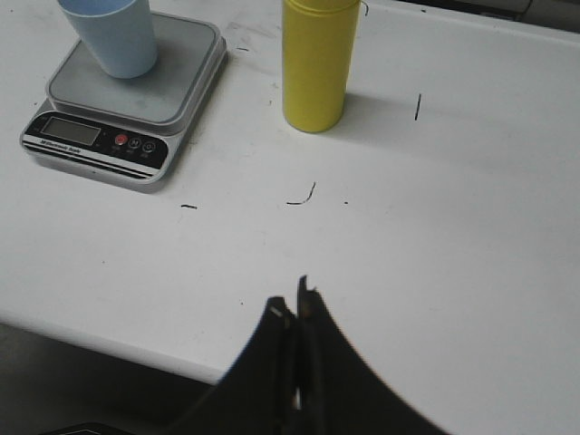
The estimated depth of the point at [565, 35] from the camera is fifty-three centimetres.
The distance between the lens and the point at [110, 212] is forty-one centimetres.
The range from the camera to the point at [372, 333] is thirty-six centimetres.
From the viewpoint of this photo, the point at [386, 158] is forty-five centimetres away.
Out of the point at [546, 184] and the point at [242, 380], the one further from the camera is the point at [546, 184].
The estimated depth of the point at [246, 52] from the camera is fifty-two centimetres.
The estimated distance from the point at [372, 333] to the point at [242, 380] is thirty centimetres.
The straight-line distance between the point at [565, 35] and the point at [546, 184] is twenty-two centimetres.
